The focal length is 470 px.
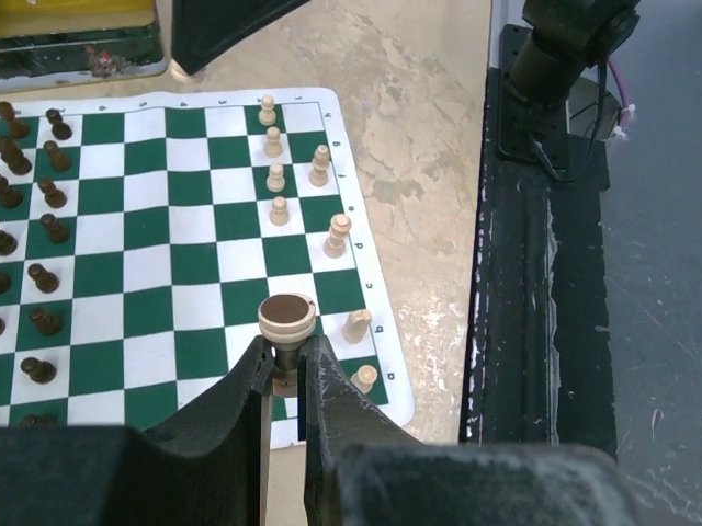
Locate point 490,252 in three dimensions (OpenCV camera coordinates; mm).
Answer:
(120, -9, 418)

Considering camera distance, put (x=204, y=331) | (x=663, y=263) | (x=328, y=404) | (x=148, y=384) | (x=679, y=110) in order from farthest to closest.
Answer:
1. (x=679, y=110)
2. (x=663, y=263)
3. (x=204, y=331)
4. (x=148, y=384)
5. (x=328, y=404)

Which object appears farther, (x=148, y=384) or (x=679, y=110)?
(x=679, y=110)

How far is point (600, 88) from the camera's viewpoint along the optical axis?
51.8 cm

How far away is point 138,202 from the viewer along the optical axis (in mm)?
384

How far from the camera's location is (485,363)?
1.216 ft

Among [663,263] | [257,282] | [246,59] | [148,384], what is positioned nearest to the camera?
[148,384]

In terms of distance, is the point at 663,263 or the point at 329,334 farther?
the point at 663,263

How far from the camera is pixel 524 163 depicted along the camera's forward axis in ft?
1.53

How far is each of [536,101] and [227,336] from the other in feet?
1.26

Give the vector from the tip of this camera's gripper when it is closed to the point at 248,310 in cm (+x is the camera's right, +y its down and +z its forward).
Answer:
(-6.2, 1.0, 21.1)

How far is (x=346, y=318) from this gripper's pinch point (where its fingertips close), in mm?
223

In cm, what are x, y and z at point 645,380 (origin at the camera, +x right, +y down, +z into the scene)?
(23.0, 9.3, 38.1)

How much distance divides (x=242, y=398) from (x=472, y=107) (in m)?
0.47

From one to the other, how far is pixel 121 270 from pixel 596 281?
39.3 cm

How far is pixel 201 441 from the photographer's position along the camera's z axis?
0.07m

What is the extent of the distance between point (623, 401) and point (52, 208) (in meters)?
0.48

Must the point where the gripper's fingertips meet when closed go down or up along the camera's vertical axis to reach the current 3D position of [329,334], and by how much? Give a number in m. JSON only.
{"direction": "down", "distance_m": 0.029}

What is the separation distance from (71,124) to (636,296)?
0.52m

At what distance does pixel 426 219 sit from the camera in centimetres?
42.7

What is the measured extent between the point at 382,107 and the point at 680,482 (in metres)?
0.40

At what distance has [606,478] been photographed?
3.3 cm

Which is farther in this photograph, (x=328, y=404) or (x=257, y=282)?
(x=257, y=282)

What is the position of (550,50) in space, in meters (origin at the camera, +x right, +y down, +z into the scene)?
(0.183, -0.196, 0.448)

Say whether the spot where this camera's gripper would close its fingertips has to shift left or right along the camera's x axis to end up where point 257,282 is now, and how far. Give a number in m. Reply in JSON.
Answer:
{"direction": "left", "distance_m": 0.057}

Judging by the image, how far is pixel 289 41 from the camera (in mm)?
504

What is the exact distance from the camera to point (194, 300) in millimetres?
353
